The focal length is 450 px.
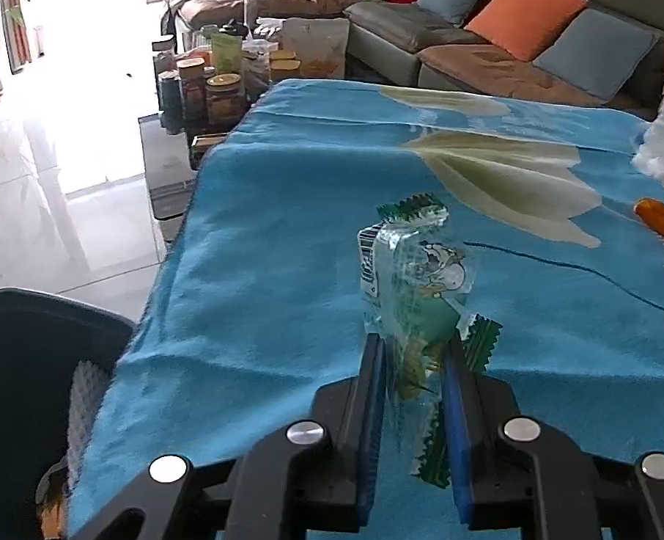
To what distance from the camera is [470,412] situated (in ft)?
0.269

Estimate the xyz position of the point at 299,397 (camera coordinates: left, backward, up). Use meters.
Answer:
(0.013, -0.161, -0.046)

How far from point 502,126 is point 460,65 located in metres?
1.281

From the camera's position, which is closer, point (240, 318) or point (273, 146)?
point (240, 318)

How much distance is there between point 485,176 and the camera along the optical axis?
10.46 inches

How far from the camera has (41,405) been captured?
272 mm

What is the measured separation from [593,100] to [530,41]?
461 millimetres

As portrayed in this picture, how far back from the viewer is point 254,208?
243 mm

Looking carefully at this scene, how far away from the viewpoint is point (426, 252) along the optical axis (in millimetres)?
115

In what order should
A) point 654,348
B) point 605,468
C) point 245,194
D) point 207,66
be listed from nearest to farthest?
point 605,468 → point 654,348 → point 245,194 → point 207,66

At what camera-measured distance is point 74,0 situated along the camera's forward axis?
2702 mm

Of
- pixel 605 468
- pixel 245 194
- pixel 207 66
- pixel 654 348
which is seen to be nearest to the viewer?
pixel 605 468

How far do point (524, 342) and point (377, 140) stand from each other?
0.593 feet

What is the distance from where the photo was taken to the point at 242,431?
150 millimetres

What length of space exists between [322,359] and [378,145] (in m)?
0.174

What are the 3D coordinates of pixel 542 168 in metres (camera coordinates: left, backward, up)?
(-0.147, -0.289, 0.071)

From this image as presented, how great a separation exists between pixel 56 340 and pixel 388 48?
1.830m

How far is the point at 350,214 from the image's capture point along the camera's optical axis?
0.782ft

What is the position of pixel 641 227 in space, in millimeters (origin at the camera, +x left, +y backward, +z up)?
(-206, -252, 25)

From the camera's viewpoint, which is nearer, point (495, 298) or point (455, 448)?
point (455, 448)

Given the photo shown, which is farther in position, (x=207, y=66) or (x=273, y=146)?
(x=207, y=66)

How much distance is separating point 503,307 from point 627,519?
0.484 feet

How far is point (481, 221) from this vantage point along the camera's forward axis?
0.243m
